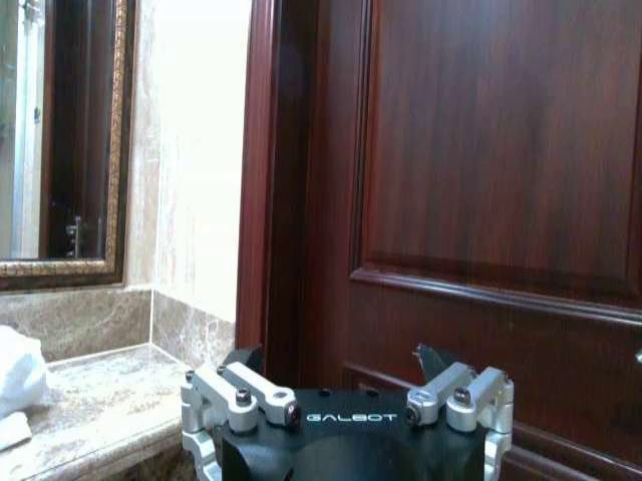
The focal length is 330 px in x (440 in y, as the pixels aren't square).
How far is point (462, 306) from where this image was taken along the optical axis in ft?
1.638

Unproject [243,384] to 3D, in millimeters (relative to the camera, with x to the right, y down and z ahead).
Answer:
(-35, 46, 141)

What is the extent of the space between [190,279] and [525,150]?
708mm

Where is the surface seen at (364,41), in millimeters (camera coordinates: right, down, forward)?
(77, -292, 623)

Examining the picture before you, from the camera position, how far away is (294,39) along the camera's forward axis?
2.112 ft

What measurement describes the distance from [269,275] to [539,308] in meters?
0.440

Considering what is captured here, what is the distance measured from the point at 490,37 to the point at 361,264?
342mm

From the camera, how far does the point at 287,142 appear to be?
0.642m

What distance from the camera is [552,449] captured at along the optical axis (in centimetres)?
42.5

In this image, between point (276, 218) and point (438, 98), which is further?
point (276, 218)

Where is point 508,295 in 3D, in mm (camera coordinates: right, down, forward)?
(262, 55, 463)

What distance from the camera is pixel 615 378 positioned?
39.1 centimetres

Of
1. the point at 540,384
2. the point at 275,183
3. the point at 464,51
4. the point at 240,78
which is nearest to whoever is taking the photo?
the point at 540,384

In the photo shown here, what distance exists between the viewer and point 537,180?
44.7 centimetres

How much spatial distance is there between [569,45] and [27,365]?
0.862 metres

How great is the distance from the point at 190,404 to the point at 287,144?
533 millimetres

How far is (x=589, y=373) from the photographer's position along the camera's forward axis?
405 millimetres

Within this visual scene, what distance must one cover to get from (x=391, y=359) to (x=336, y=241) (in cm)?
19.8

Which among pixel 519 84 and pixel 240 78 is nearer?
pixel 519 84

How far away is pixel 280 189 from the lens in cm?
63.4

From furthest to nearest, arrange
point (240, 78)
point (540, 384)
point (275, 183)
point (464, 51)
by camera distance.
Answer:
point (240, 78), point (275, 183), point (464, 51), point (540, 384)

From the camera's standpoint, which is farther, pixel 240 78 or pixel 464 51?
pixel 240 78

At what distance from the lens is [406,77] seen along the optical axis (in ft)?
1.867
